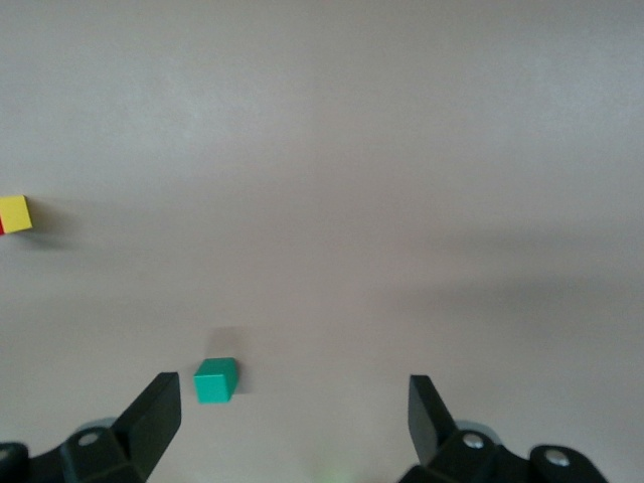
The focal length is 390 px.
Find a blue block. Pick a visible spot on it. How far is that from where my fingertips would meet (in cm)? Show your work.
Where the fingertips would meet: at (298, 384), depth ≈ 16.4 cm
Blue block: at (215, 376), depth ≈ 57.0 cm
Ahead = object depth - fingertip depth = 57.0 - 16.4 = 40.6 cm
Right of the fingertips ≈ -14.9 cm
Down from the fingertips ≈ 13.7 cm
Distance = sqrt(ahead^2 + right^2 + down^2) = sqrt(40.6^2 + (-14.9)^2 + 13.7^2) = 45.4 cm
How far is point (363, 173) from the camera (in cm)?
54.4
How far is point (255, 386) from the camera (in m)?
0.63
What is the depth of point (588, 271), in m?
0.56
